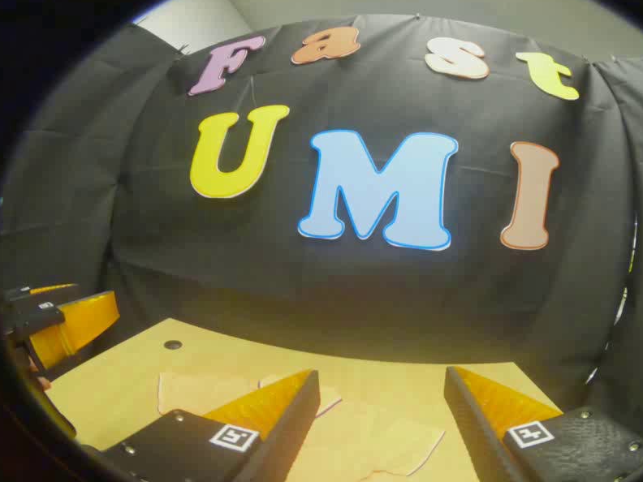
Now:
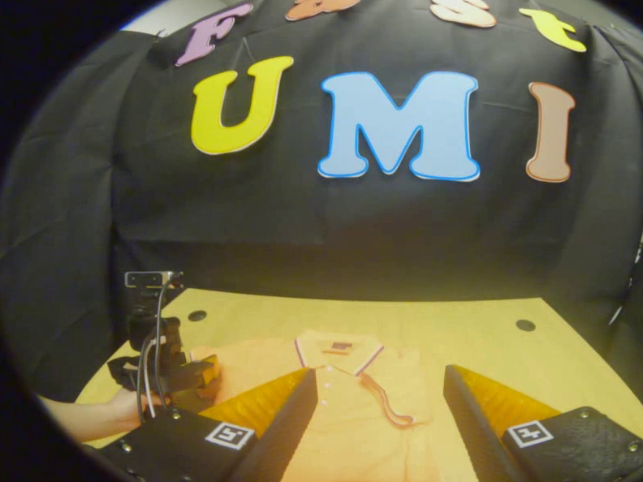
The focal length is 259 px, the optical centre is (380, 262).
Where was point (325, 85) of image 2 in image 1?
[313, 141]
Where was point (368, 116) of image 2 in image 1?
[349, 178]
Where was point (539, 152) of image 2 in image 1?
[515, 219]
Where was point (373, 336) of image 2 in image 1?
[337, 389]
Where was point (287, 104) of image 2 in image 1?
[278, 157]
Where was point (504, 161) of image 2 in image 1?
[479, 227]
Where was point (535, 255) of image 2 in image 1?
[507, 320]
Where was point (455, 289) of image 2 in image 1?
[421, 351]
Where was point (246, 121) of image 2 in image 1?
[239, 169]
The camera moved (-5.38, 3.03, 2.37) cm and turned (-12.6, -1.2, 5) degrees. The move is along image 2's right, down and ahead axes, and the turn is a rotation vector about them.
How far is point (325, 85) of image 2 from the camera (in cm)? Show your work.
Same point in image 1: (313, 141)
Lens distortion: too large to triangulate
Estimated depth ≈ 43.1 cm
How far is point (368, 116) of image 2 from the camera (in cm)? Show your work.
Same point in image 1: (349, 178)
Lens distortion: too large to triangulate
Estimated depth ≈ 45.9 cm
